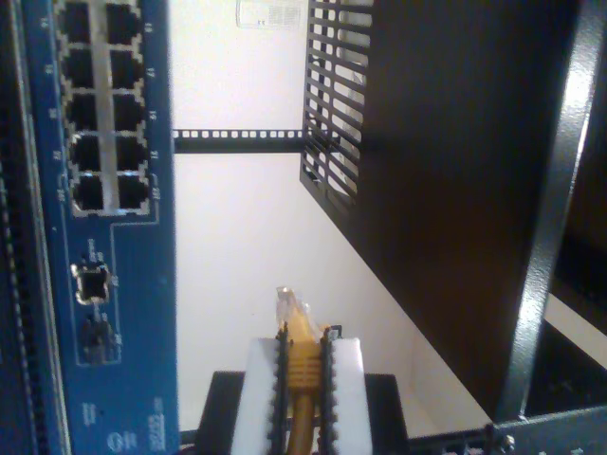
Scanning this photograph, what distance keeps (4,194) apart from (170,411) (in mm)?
113

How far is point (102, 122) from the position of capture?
0.641 ft

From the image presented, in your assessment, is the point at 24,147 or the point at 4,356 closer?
the point at 24,147

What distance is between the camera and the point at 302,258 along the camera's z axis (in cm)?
298.0

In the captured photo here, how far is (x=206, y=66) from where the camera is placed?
2.648 m

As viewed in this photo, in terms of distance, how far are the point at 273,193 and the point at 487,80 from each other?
8.252 feet

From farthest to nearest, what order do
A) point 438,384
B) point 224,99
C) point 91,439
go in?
point 438,384
point 224,99
point 91,439

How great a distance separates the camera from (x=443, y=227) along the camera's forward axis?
1.088 feet

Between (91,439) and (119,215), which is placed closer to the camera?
(119,215)

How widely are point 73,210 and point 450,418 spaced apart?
12.049 ft

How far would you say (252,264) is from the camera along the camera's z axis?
9.484ft

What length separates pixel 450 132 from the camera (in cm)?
32.0

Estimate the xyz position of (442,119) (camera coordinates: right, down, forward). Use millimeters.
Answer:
(75, -60, 328)

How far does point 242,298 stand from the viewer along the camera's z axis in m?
2.937

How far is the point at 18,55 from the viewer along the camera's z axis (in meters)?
0.174

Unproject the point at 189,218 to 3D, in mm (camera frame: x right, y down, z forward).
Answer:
(-565, -33, 2695)

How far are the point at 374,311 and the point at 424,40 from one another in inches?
131.82
